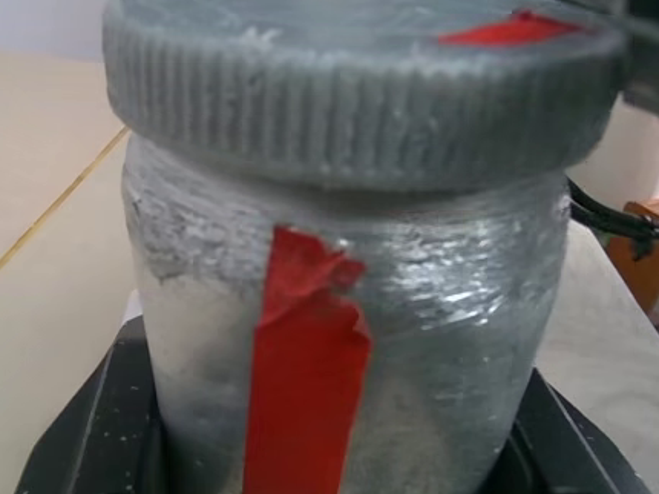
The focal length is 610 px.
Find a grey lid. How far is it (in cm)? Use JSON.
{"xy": [342, 108], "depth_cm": 4.9}
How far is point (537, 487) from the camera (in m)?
0.061
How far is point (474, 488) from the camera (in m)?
0.065
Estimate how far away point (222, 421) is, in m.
0.060
